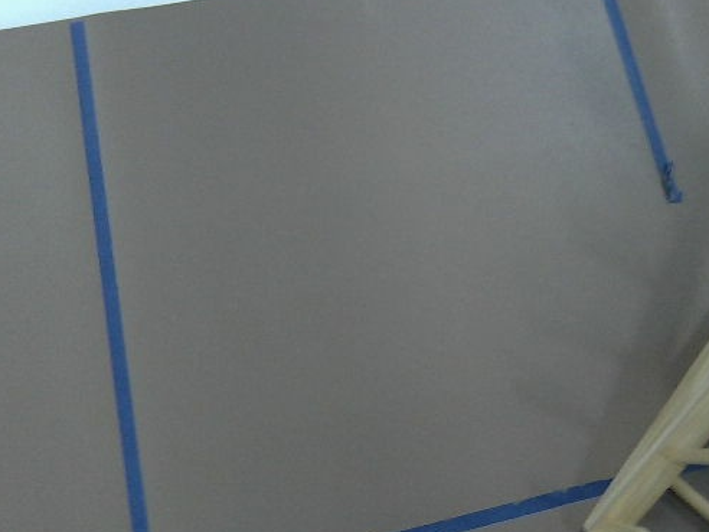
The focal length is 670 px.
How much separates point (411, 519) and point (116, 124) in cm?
33.7

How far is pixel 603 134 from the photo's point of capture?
1.632 feet

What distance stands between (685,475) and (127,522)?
36.2 cm

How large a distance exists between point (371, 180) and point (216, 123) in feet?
0.387

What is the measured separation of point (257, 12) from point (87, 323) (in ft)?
0.846

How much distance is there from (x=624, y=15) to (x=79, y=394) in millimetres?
484

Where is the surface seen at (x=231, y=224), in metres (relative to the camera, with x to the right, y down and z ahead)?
(-0.085, -0.029, 0.468)

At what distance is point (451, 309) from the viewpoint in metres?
0.460

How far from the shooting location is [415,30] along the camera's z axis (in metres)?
0.511

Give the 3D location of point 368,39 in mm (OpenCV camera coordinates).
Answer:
(10, -171, 507)

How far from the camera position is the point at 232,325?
1.479ft

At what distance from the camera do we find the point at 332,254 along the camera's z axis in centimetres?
46.6

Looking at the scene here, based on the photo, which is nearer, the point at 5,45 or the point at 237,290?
the point at 237,290

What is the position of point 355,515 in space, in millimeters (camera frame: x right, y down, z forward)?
(1, 158, 426)

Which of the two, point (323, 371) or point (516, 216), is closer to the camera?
point (323, 371)

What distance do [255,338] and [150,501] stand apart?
11.9 cm

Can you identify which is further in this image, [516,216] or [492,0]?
[492,0]

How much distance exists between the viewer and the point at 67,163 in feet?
1.548

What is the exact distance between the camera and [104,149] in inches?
18.73

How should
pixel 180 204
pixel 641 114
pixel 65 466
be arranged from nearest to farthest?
pixel 65 466 → pixel 180 204 → pixel 641 114

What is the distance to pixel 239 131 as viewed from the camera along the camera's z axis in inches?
19.06

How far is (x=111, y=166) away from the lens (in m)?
0.473

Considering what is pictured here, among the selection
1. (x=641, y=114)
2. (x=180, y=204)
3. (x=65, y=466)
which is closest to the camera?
(x=65, y=466)
